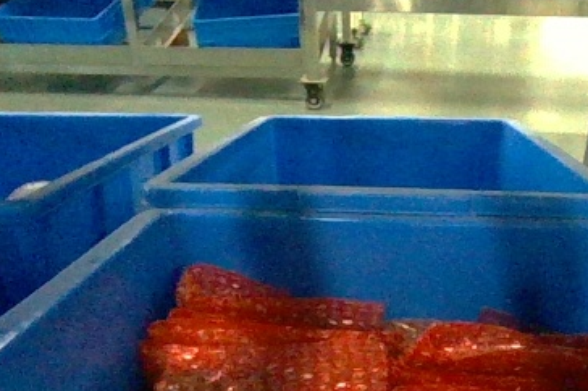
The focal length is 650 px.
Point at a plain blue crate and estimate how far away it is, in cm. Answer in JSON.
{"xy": [330, 165], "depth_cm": 91.7}
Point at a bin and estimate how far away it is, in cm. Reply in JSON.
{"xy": [52, 367], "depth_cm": 30.3}
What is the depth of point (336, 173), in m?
0.921
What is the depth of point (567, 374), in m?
0.379
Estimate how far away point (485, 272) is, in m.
0.473
